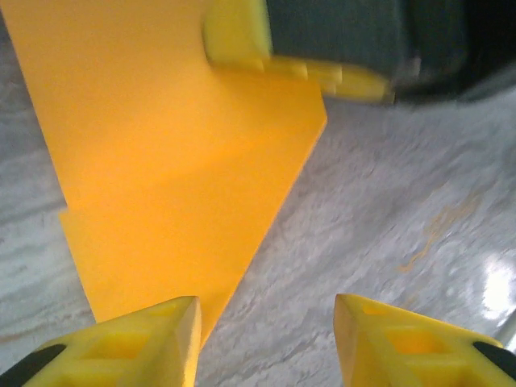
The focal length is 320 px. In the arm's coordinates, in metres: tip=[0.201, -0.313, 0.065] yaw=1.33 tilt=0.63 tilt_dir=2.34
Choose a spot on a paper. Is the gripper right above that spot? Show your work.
Paper: at (180, 155)
Going straight down, the gripper lands at: (230, 286)
Error right in the image ≈ -0.021 m
Error up in the image ≈ 0.052 m
Image right, in the arm's axes = (cos(yaw), sin(yaw)) = (cos(1.33), sin(1.33)) = (0.238, 0.971)
Image up, in the arm's axes = (-sin(yaw), cos(yaw)) = (-0.971, 0.238)
Move = error right × image right + error up × image up = -0.021 × (0.238, 0.971) + 0.052 × (-0.971, 0.238) = (-0.055, -0.008) m
Goal = tip + move = (0.201, -0.313) + (-0.055, -0.008) = (0.146, -0.321) m
Length of the move = √((-0.055)² + (-0.008)²) = 0.056 m
Lined up (within 0.02 m)? 0.056 ≥ 0.02, so no
